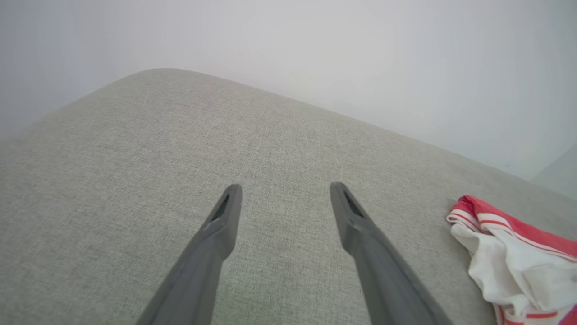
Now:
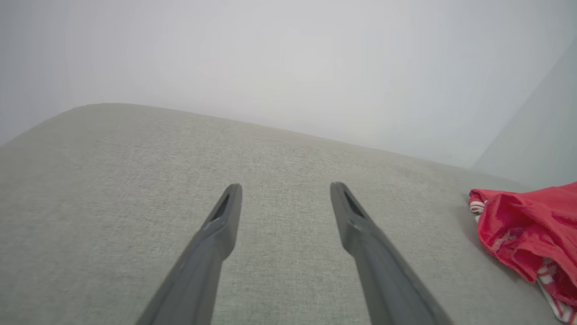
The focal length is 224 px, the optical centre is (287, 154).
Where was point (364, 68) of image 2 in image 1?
[430, 57]
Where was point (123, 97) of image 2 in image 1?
[187, 65]
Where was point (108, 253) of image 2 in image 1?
[182, 194]
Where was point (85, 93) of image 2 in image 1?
[155, 58]
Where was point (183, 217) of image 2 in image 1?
[244, 175]
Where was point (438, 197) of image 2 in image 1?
[494, 201]
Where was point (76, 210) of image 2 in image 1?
[156, 155]
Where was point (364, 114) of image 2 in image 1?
[420, 106]
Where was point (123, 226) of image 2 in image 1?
[194, 175]
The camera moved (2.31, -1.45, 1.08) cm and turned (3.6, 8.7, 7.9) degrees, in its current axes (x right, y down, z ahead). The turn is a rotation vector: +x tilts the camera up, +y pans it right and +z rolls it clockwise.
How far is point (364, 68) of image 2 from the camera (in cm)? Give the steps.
Same point in image 1: (430, 57)
Lens distortion: small
Corrected for the turn = (430, 57) rotated by (-3.6, -8.7, -7.9) degrees = (371, 65)
Parallax in x = 371 - 364 = 7 px, too small to triangulate
Depth by eye ≈ 51.0 cm
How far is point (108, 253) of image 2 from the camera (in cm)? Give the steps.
Same point in image 1: (182, 194)
Lens distortion: too large to triangulate
Depth by eye ≈ 16.4 cm
